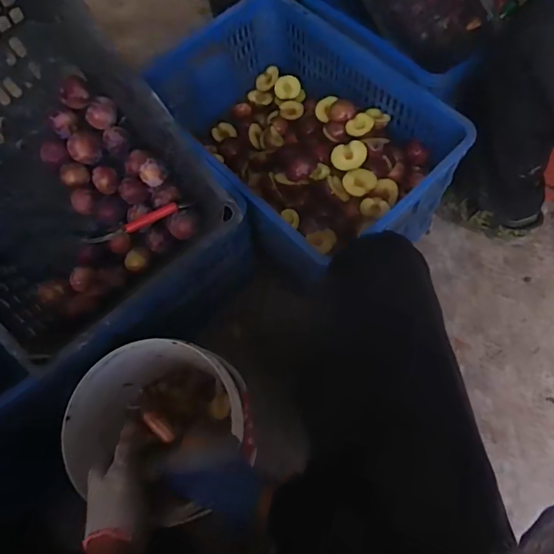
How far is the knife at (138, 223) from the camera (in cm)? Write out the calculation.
Edges: (90, 243), (186, 203)
Physical span across the line of sight ≈ 17.7 cm
Apparent span = sqrt((186 - 90)^2 + (243 - 203)^2) = 104 px
Focal length ≈ 480 px
Distance from the camera = focal length * physical span / apparent span = 480 * 17.7 / 104 = 81.7 cm
